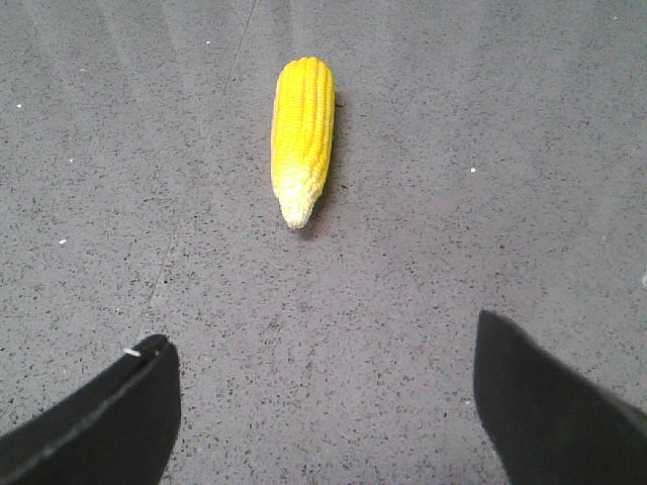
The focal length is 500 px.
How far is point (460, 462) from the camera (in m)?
0.26
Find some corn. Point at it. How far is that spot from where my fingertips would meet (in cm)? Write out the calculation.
Where the fingertips would meet: pixel (333, 367), depth ~ 11.7 cm
Corn: pixel (304, 101), depth ~ 39.5 cm
Ahead = object depth - fingertip depth = 39.5 - 11.7 = 27.8 cm
Right of the fingertips ~ -1.5 cm
Down from the fingertips ~ -13.4 cm
Distance = sqrt(ahead**2 + right**2 + down**2) = sqrt(27.8**2 + (-1.5)**2 + (-13.4)**2) = 30.9 cm
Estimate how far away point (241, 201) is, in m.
0.39
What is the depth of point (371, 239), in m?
0.36
